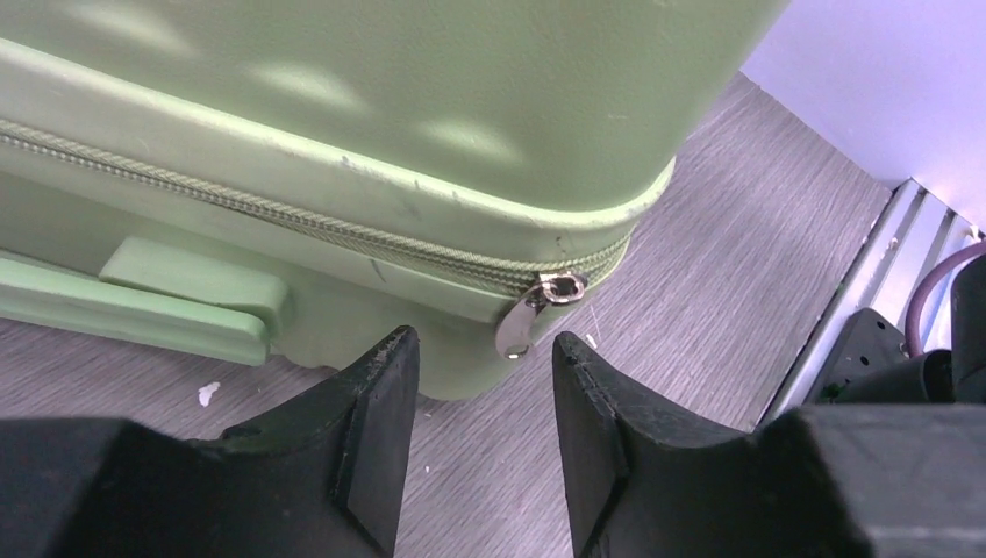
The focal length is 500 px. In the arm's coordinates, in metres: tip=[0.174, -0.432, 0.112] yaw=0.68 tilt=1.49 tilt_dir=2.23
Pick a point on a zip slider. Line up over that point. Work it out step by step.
Zip slider: at (559, 287)
Where the gripper would land: (484, 342)
Offset right in the image ≈ 0.009 m
Offset up in the image ≈ -0.003 m
Image right, in the arm's axes = (cos(yaw), sin(yaw)) = (cos(0.68), sin(0.68)) = (0.778, 0.629)
Image up, in the arm's axes = (-sin(yaw), cos(yaw)) = (-0.629, 0.778)
Move = offset right × image right + offset up × image up = 0.009 × (0.778, 0.629) + (-0.003) × (-0.629, 0.778) = (0.009, 0.003) m
New position = tip + move = (0.174, -0.432) + (0.009, 0.003) = (0.183, -0.429) m
Distance to move = √(0.009² + 0.003²) = 0.009 m
Lined up to begin with (within 0.02 m)? 0.009 < 0.02, so yes
